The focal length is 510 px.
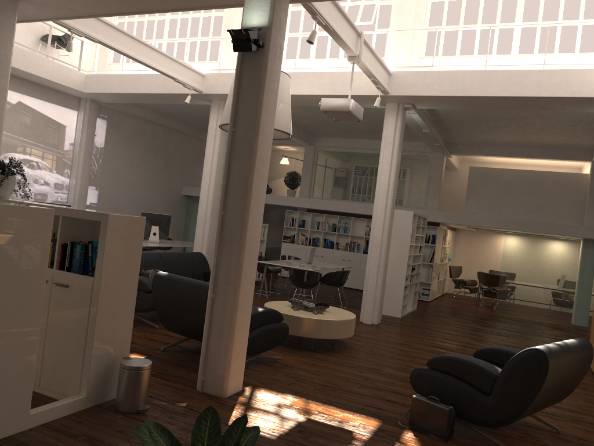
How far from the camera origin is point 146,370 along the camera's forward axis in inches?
201

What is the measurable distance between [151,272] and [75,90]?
759 cm

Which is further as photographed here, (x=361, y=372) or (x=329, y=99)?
(x=329, y=99)

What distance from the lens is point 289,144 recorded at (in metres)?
19.8

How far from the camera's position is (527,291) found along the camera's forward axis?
51.4 feet

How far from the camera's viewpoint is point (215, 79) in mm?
12754

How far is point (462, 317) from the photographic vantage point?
14386mm

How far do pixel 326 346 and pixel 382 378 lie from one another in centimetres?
169

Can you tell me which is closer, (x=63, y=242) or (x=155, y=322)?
(x=63, y=242)

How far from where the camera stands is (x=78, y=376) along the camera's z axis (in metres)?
5.06

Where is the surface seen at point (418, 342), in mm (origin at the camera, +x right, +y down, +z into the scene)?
(2395, 2360, 10137)

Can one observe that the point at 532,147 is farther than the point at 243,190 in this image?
Yes

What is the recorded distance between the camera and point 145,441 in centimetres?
306

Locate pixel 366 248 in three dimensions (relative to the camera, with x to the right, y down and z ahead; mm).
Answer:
(2401, 874, 17818)

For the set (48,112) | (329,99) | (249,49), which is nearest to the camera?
(249,49)

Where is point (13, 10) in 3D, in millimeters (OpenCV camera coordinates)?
(-4406, -3305, 7998)

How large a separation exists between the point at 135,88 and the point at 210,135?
244cm

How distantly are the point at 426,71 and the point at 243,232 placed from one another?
6695mm

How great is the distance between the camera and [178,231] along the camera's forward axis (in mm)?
20658

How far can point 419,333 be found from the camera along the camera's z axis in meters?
11.2

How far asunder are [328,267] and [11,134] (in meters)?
9.18

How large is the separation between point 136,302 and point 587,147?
1363 cm

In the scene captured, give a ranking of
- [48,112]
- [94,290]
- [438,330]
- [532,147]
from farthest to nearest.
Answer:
[532,147] → [48,112] → [438,330] → [94,290]
